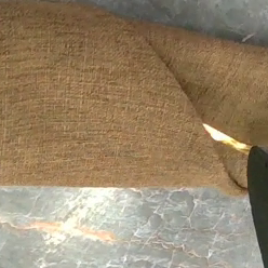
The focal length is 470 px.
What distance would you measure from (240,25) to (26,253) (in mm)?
162

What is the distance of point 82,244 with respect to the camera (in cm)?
26.1

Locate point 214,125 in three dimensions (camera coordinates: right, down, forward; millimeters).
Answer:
(40, -4, 232)

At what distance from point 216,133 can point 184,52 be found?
5.2 centimetres

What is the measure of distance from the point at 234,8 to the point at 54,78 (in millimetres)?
104

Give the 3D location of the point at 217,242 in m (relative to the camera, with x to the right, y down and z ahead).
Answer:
(0.054, 0.069, 0.307)

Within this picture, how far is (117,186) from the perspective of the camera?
0.217 metres

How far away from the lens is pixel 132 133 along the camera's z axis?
0.659ft

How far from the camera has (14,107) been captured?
0.178 meters

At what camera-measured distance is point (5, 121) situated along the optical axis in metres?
0.179

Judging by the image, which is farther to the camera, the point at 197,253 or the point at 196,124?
the point at 197,253

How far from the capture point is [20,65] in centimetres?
17.1

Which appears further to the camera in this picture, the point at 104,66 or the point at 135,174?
the point at 135,174

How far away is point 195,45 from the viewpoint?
20.3 centimetres

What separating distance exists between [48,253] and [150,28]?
13.4 centimetres

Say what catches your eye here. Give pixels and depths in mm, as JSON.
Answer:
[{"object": "brown napkin", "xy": [92, 94], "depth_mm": 185}]

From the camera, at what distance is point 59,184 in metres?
0.206
